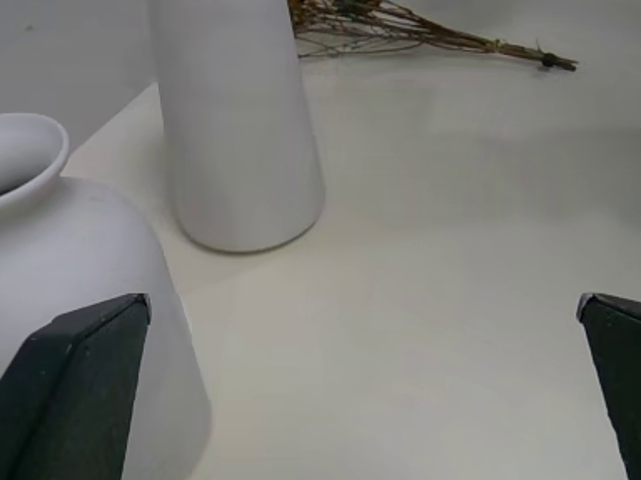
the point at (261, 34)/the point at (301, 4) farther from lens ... The point at (301, 4)
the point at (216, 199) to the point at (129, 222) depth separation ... 5 inches
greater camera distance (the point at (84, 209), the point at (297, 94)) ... The point at (297, 94)
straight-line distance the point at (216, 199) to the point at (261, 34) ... 3 inches
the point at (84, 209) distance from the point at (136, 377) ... 4 inches
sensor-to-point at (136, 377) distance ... 4 inches
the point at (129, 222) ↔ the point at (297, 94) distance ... 5 inches
